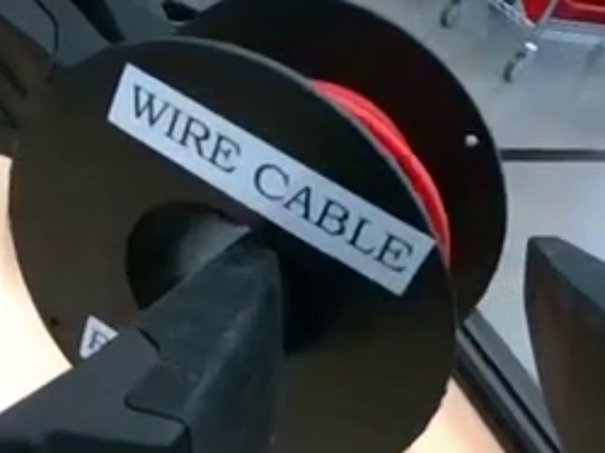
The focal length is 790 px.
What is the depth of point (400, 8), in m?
3.20
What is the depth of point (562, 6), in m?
3.02
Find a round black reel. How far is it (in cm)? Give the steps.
Location: (100, 190)
Edge pixels: (25, 124), (450, 376)
Size in the image = sqrt((450 - 25)^2 + (376 - 124)^2) = 494 px
Actual size ≈ 6.8 cm
Distance = focal length * actual size / size in the image = 790 * 6.8 / 494 = 10.9 cm
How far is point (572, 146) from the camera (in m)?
2.73
